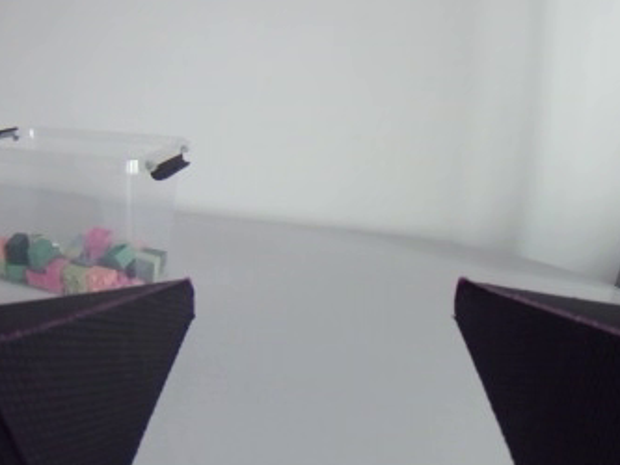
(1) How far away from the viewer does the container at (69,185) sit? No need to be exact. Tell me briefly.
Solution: About 38 cm from the camera.
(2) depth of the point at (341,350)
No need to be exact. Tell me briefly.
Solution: Around 43 cm.
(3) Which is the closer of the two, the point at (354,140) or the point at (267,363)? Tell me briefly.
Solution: Going with the point at (267,363).
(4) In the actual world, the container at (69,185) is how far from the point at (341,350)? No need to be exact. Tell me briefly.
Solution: Best guess: 33 cm.
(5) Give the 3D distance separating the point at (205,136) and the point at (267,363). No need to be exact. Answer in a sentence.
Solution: My estimate is 53 cm.
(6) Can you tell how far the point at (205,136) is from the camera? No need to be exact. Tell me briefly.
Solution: 79 cm, roughly.
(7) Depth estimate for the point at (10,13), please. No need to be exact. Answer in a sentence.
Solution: The point at (10,13) sits about 72 cm away.
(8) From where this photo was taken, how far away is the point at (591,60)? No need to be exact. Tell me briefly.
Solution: Close to 68 cm.
